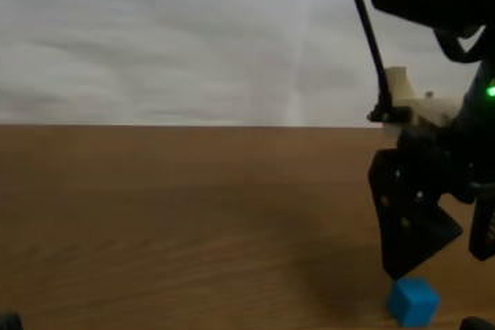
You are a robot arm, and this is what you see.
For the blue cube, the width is 3.6 centimetres.
